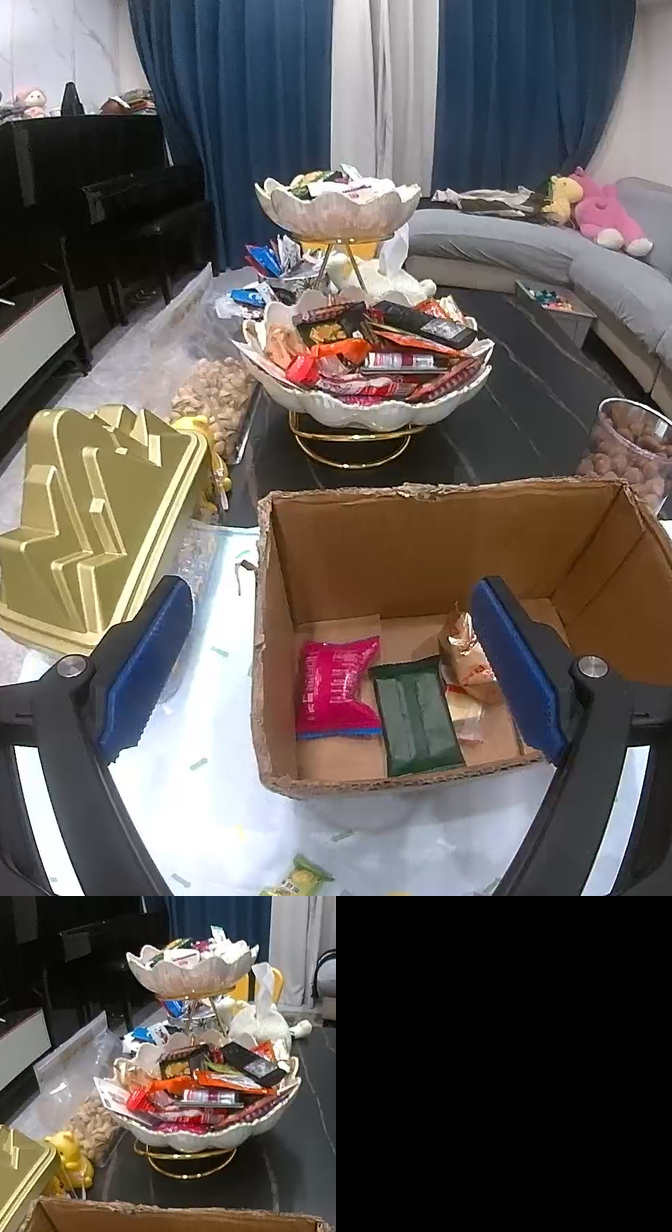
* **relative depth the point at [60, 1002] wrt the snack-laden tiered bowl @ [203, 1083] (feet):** 5
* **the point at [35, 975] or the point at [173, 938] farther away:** point at [173, 938]
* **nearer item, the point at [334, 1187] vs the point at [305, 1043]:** point at [334, 1187]
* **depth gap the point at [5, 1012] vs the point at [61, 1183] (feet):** 4
